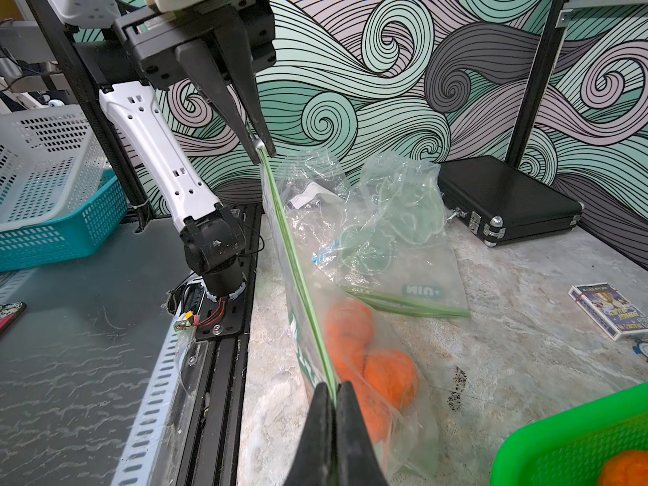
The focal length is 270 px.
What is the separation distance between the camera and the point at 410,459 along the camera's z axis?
0.289 meters

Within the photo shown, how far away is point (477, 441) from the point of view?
1.004ft

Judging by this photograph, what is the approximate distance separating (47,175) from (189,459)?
2.629 ft

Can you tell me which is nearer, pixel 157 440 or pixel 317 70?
pixel 157 440

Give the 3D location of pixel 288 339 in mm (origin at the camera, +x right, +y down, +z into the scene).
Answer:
(-53, 138, 420)

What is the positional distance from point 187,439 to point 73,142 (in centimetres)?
77.0

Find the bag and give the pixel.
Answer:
(390, 374)

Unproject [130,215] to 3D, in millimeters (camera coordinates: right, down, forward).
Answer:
(-513, -69, 737)

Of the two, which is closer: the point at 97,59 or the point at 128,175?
the point at 97,59

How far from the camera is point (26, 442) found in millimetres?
336

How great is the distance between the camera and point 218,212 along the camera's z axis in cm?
40.9

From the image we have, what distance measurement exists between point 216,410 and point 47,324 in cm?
36.0

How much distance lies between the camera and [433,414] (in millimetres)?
330

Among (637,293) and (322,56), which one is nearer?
(637,293)

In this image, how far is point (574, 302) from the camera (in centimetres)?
44.6

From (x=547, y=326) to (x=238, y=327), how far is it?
48.0 cm

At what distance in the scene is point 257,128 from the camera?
21.4cm

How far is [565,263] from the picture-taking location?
1.694ft
